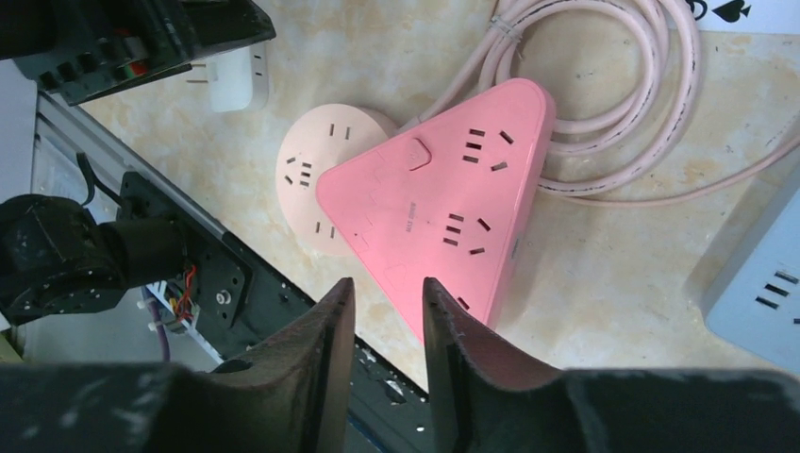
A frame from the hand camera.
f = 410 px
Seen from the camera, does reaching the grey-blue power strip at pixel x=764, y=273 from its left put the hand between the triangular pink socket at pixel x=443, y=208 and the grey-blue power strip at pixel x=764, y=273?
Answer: yes
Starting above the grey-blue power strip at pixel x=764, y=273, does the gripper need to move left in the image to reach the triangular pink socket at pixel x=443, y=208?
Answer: yes
